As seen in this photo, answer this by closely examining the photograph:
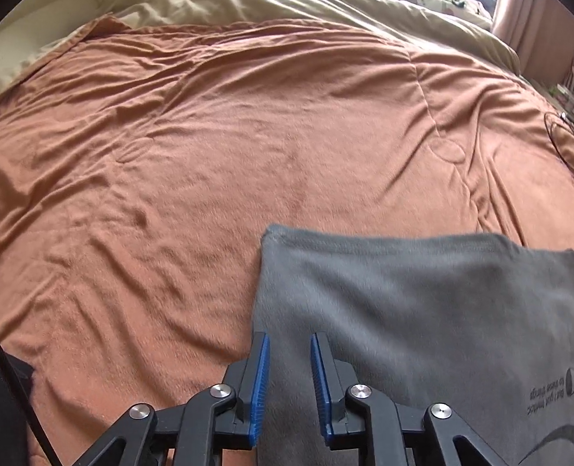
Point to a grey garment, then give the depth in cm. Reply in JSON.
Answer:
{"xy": [437, 316], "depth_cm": 15.4}

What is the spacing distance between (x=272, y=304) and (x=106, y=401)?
14.1 centimetres

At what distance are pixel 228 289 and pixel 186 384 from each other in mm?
73

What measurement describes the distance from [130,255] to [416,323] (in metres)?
0.228

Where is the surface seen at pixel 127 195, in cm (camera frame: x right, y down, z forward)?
(-16.6, -4.5, 24.3)

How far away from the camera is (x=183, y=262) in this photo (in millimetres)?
196

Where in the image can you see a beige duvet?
(285, 0)

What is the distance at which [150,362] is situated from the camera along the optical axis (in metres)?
0.146

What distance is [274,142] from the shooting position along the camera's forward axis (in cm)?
28.3

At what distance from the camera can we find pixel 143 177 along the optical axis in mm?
257

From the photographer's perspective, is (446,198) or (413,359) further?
(446,198)

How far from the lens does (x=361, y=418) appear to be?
6.1cm

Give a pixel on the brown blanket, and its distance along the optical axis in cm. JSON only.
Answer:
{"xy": [198, 186], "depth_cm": 24.4}

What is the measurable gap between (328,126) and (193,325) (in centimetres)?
26.0

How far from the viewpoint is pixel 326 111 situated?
0.323 metres

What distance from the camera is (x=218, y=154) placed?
0.272 m

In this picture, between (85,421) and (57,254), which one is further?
(57,254)

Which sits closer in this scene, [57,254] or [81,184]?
[57,254]

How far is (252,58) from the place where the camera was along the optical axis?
372 mm

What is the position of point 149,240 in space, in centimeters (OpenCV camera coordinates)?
(-11.8, 0.4, 20.9)
